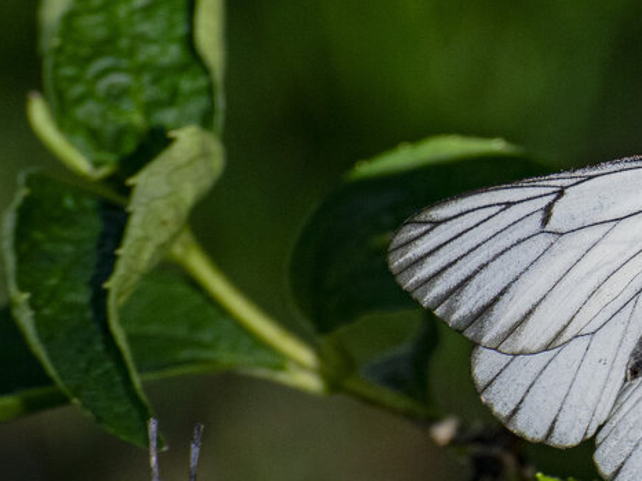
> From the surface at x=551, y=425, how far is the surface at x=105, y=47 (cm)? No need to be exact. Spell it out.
Seven centimetres
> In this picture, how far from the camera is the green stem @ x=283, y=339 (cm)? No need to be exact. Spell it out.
Twenty-two centimetres
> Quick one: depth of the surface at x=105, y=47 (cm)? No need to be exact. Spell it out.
Twenty-one centimetres
